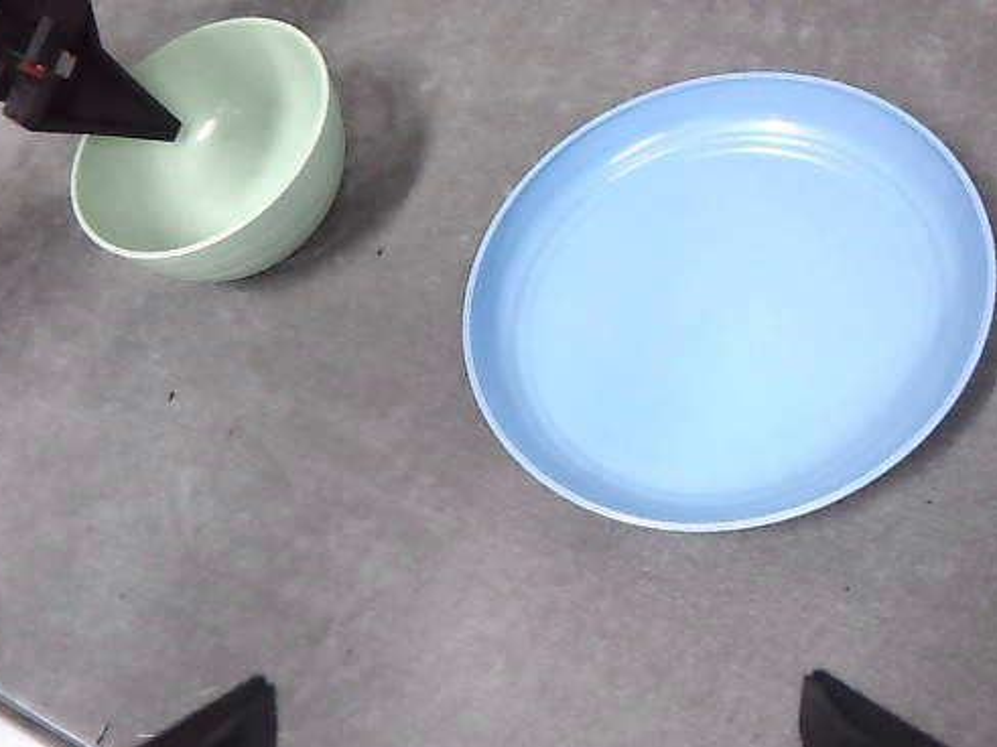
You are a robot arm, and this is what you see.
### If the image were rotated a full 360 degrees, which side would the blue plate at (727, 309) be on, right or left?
right

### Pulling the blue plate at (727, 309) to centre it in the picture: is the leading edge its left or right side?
left

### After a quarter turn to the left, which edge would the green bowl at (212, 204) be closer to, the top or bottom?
bottom

